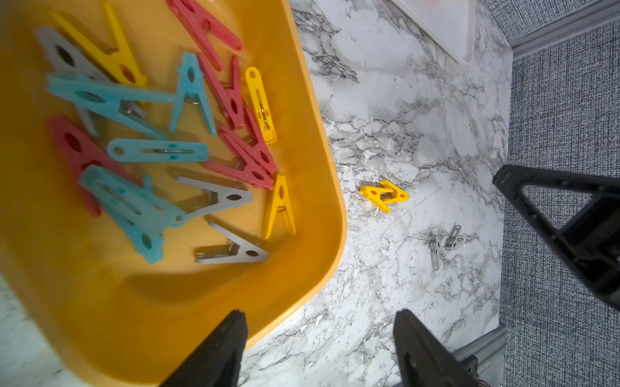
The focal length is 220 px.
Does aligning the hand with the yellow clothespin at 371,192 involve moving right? Yes.
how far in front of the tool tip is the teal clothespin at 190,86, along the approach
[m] 0.106 metres.
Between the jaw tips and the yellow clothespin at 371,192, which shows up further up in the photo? The yellow clothespin at 371,192.
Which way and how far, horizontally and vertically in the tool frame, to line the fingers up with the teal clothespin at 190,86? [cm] 8.8 centimetres to the left / 8.4 centimetres up.
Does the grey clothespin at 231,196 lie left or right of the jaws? Left.
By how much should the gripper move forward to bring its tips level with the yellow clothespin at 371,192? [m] 0.181 metres.
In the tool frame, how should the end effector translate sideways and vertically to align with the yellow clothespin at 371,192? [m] 0.070 metres to the right / 0.030 metres down.
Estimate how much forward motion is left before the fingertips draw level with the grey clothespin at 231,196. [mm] 92 millimetres.
